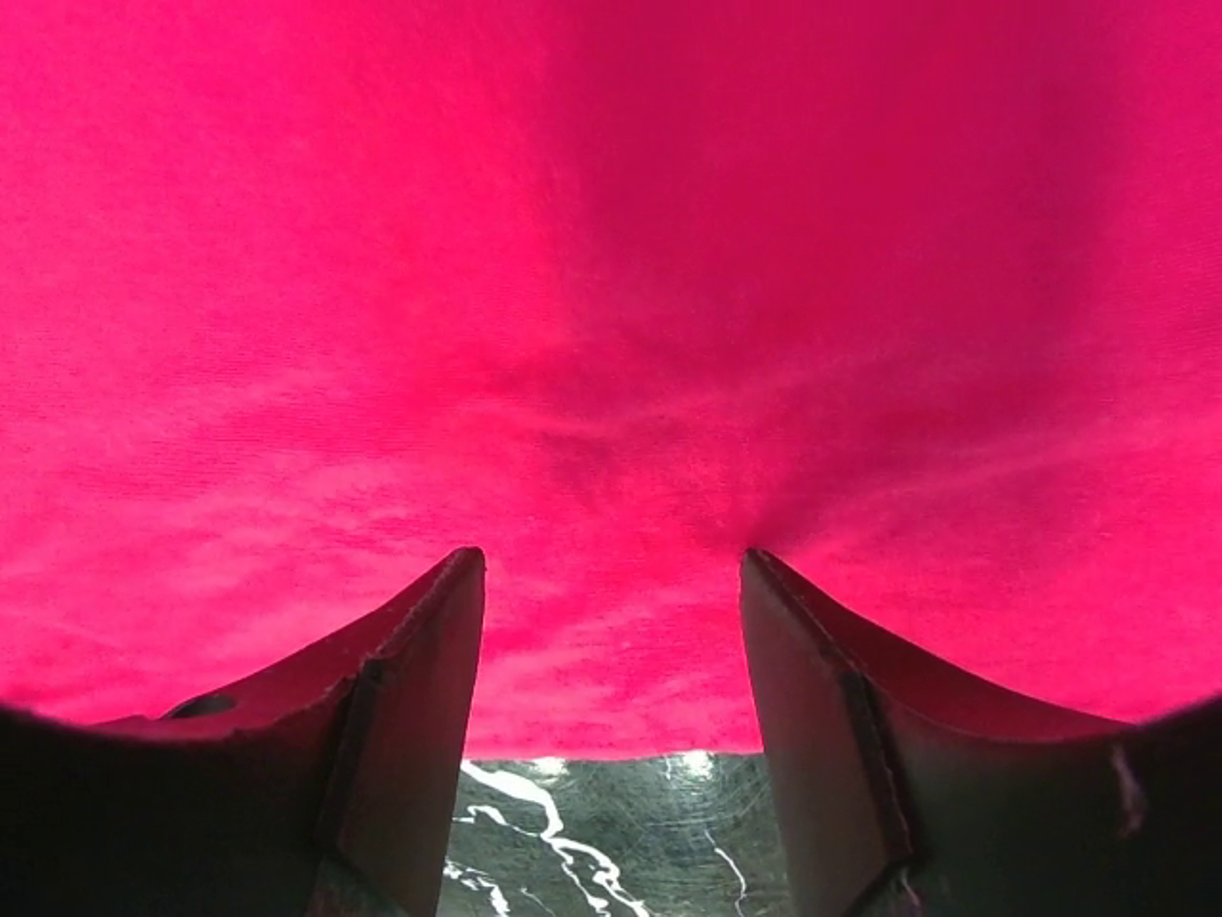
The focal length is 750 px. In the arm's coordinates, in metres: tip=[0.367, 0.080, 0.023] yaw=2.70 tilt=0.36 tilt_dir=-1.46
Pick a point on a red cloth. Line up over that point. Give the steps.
Red cloth: at (617, 295)
Going straight down, the gripper lands at: (620, 529)
Error right in the image ≈ 0.000 m
Error up in the image ≈ 0.052 m
Image right, in the arm's axes = (cos(yaw), sin(yaw)) = (cos(2.70), sin(2.70)) = (-0.904, 0.427)
Image up, in the arm's axes = (-sin(yaw), cos(yaw)) = (-0.427, -0.904)
Move = error right × image right + error up × image up = 0.000 × (-0.904, 0.427) + 0.052 × (-0.427, -0.904) = (-0.022, -0.047) m
Target = tip + move = (0.367, 0.080) + (-0.022, -0.047) = (0.345, 0.033) m
Distance to move = √((-0.022)² + (-0.047)²) = 0.052 m
Lined up before moving (within 0.02 m)? 0.052 ≥ 0.02, so no
